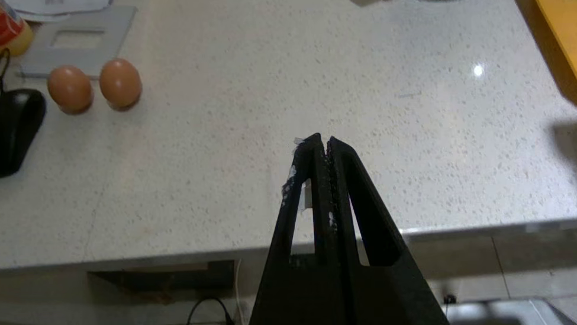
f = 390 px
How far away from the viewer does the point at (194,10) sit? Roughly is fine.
Estimated at 53 centimetres.
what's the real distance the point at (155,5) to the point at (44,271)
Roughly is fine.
Estimated: 37 centimetres.
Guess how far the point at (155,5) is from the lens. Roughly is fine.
54 centimetres from the camera.
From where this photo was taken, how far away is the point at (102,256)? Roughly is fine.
The depth is 38 centimetres.
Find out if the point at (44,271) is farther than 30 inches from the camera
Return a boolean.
False
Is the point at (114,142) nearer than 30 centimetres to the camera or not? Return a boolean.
False
